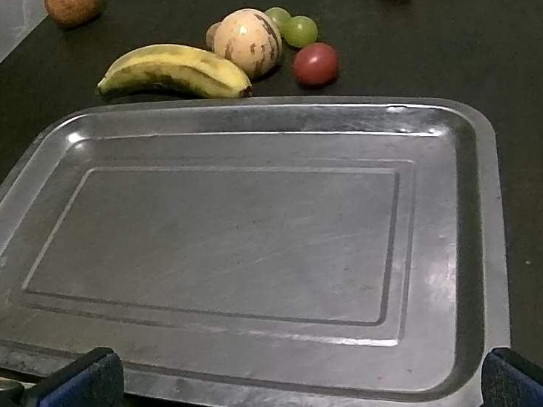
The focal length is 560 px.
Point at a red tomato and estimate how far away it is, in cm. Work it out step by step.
Pixel: (314, 64)
Edges: (293, 64), (338, 64)
Span in pixels = 338 - 293 = 45 px
Actual span: about 3.3 cm
Distance from the camera = focal length * actual span / span in pixels = 560 * 3.3 / 45 = 41.1 cm
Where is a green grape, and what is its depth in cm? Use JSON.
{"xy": [301, 30], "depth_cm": 44.2}
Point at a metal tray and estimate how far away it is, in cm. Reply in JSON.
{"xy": [310, 258], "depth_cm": 29.6}
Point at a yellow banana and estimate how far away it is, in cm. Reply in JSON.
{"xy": [194, 70], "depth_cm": 39.7}
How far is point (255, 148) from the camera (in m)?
0.368
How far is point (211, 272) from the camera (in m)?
0.299
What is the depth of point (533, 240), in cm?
28.3
